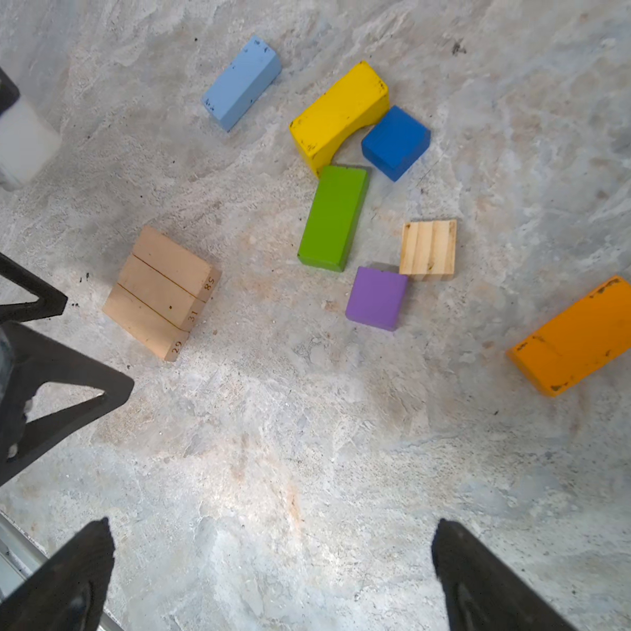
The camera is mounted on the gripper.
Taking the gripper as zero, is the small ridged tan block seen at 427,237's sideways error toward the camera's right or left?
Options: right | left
right
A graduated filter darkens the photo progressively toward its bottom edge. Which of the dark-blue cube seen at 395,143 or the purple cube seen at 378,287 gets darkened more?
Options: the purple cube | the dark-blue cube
the purple cube
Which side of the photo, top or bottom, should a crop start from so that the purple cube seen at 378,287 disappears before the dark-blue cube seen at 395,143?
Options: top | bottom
bottom
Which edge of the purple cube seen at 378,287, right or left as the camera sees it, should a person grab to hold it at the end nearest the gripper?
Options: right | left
left
